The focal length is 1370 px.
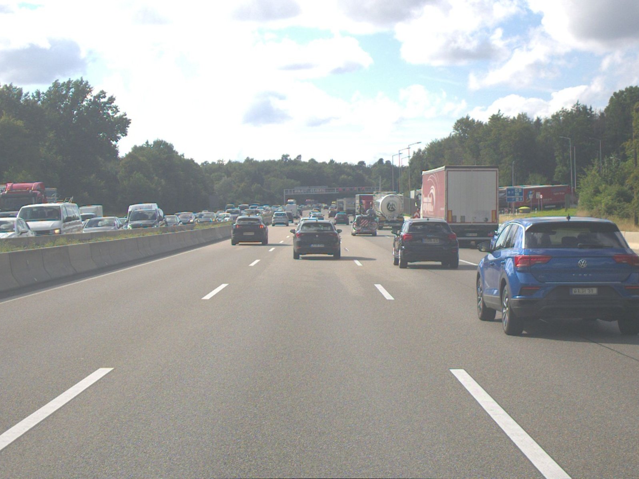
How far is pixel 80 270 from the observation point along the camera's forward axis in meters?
35.2

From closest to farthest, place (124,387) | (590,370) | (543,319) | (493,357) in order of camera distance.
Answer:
(124,387) < (590,370) < (493,357) < (543,319)

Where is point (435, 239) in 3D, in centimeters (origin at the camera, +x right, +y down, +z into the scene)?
(334, 0, 3947)

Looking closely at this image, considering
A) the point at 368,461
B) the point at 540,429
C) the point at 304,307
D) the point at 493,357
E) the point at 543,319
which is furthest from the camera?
the point at 304,307

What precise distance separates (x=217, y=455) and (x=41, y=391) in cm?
361

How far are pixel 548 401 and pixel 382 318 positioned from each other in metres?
9.28

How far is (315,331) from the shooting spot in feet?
61.1

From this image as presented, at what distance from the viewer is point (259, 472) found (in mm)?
8265

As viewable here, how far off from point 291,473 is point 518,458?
1.48 m

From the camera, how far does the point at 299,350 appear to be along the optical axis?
626 inches

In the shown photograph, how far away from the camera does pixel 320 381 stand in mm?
12920

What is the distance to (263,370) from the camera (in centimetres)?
1384

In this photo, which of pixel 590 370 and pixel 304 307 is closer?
pixel 590 370

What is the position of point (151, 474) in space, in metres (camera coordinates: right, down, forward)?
(-1.00, 1.40, 8.18)

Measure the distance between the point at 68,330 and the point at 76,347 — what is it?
2.54m

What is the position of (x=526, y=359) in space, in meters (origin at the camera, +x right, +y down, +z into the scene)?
(2.26, 1.30, 14.91)

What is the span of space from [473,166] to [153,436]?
55.0 metres

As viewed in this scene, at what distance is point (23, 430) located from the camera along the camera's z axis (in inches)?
386

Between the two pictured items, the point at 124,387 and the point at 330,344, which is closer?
the point at 124,387

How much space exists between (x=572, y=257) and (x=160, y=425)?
7.26 m

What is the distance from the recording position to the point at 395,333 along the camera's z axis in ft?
59.4

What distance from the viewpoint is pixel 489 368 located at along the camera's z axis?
1385cm

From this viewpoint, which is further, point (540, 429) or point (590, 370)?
point (590, 370)
